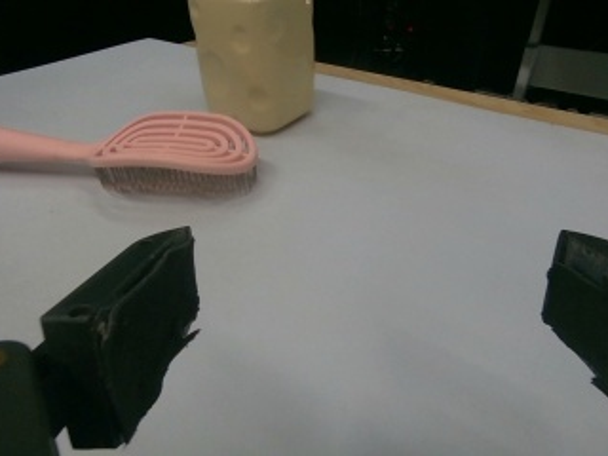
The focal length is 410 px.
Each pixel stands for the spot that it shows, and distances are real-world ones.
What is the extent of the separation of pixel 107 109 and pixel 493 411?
435 millimetres

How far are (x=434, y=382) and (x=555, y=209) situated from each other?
0.168 metres

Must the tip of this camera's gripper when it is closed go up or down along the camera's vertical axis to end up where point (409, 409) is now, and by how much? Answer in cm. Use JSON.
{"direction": "down", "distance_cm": 6.8}

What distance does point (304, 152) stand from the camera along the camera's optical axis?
0.345m

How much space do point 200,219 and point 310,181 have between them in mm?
85

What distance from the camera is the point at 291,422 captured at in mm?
165

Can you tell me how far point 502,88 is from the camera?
62.63 inches

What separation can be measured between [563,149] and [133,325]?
0.373 m

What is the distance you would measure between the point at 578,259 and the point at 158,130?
0.960 feet

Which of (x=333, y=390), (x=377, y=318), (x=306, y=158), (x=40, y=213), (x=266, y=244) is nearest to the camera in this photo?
(x=333, y=390)

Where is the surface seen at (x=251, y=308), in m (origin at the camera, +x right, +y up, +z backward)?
(-0.026, -0.041, -0.213)

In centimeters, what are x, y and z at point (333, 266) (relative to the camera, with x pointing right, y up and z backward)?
(1.7, -2.2, -23.5)

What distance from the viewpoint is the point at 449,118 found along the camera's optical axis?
392 millimetres

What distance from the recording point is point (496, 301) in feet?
0.685

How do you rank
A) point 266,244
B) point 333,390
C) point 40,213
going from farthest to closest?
point 40,213 > point 266,244 > point 333,390

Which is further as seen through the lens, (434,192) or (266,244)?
(434,192)

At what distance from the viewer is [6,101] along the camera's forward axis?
457 mm

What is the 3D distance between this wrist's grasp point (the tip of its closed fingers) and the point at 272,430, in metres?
0.094

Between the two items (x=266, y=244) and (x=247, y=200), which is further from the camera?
(x=247, y=200)

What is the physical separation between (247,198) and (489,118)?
0.255 metres

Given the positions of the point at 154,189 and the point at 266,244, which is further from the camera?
the point at 154,189

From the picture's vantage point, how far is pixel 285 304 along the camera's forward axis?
214mm

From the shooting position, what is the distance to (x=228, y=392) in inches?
6.98

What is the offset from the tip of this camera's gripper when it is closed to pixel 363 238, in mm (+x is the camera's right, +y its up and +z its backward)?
(22, 0, -142)

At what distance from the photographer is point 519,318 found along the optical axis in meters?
0.199

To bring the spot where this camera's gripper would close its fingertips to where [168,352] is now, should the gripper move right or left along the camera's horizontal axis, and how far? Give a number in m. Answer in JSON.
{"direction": "left", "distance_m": 0.042}

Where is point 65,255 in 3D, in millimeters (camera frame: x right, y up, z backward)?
(-141, -16, -252)
